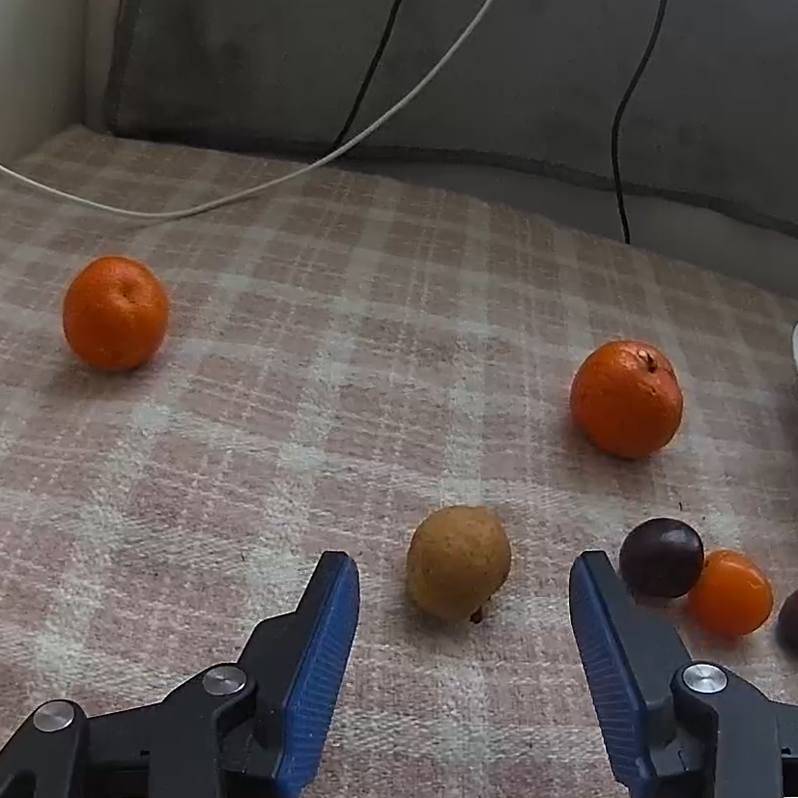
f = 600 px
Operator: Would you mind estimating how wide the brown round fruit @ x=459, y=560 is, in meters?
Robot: around 0.026 m
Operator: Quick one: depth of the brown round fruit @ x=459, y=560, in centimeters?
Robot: around 14.1 cm
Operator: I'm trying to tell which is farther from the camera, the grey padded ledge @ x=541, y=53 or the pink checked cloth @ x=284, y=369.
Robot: the grey padded ledge
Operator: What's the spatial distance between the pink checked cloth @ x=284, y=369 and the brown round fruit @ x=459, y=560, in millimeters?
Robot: around 94 mm
